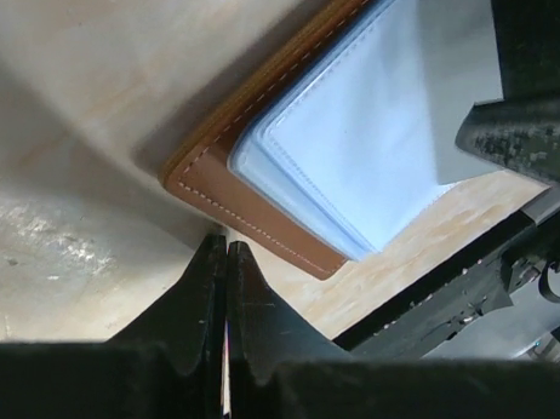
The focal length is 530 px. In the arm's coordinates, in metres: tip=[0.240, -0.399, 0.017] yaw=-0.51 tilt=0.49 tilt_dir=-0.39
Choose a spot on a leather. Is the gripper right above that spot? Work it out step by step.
Leather: pixel (195, 177)
Spot straight below the gripper: (217, 244)
Error right in the image: about -0.008 m
Error up in the image: about 0.035 m
Image right, in the arm's axes = (cos(yaw), sin(yaw)) = (cos(-0.51), sin(-0.51)) = (0.873, -0.488)
Image up, in the arm's axes = (-sin(yaw), cos(yaw)) = (0.488, 0.873)
Move = error right * image right + error up * image up = -0.008 * (0.873, -0.488) + 0.035 * (0.488, 0.873) = (0.010, 0.034) m
Goal = tip + move = (0.240, -0.399) + (0.010, 0.034) = (0.250, -0.365) m
Length of the move = sqrt(0.010^2 + 0.034^2) = 0.035 m
Lined up (within 0.02 m)? 0.035 >= 0.02, so no
